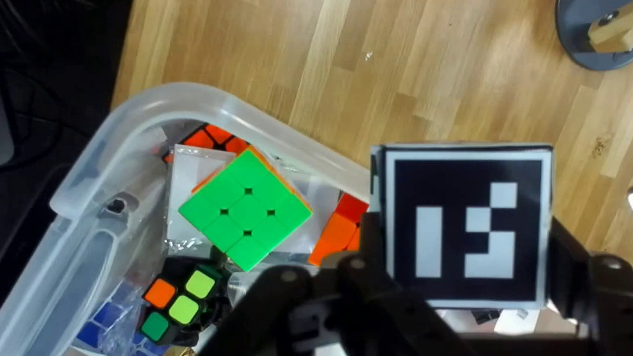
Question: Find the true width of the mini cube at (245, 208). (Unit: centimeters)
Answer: roughly 6 cm

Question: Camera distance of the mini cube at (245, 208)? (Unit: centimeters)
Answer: Roughly 26 cm from the viewpoint.

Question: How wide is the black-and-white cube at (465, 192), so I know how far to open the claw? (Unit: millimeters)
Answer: My estimate is 55 mm.

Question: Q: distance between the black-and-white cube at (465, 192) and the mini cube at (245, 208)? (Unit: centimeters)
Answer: Looks like 16 cm.

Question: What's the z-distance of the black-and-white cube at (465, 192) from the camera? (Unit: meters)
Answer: Depth: 0.14 m.

